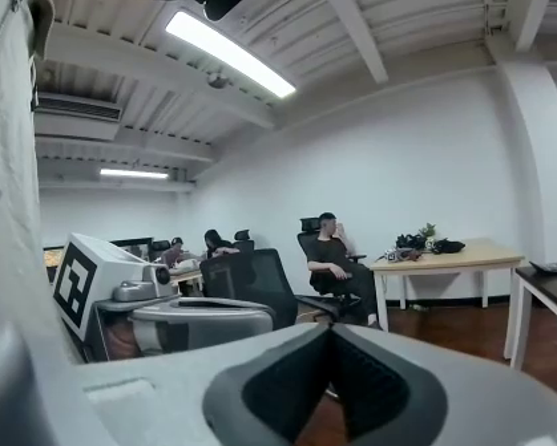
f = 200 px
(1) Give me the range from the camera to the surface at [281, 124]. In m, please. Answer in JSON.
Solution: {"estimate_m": 2.79}
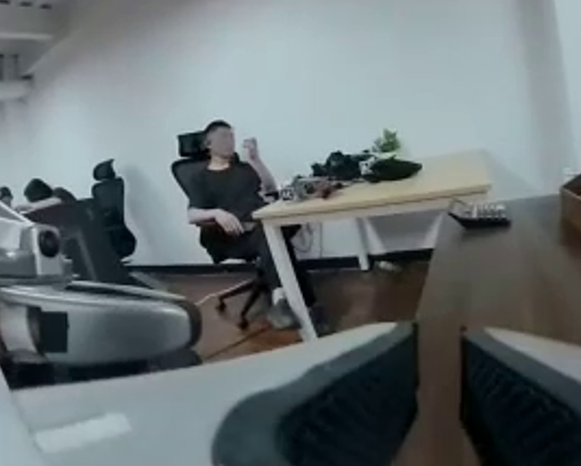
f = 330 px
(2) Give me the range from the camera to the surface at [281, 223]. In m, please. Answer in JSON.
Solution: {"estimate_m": 1.45}
